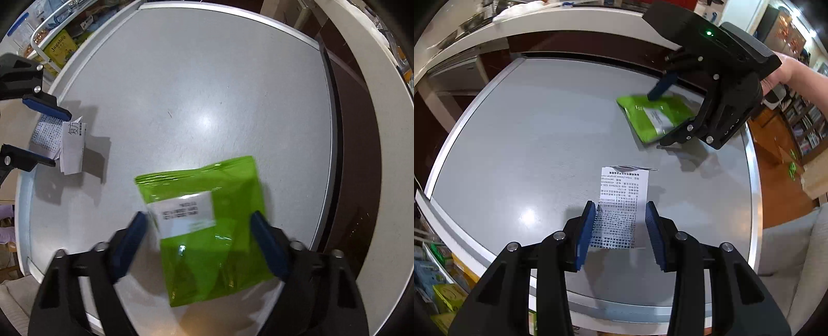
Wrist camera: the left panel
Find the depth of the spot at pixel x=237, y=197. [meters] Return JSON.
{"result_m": 0.11}
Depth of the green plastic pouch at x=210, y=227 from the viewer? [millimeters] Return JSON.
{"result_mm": 101}
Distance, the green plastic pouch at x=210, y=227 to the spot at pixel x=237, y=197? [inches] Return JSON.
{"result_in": 1}
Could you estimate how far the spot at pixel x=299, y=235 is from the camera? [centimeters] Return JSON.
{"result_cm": 12}
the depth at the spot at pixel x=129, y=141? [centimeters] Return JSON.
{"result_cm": 13}
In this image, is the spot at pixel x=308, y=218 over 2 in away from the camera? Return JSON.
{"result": true}
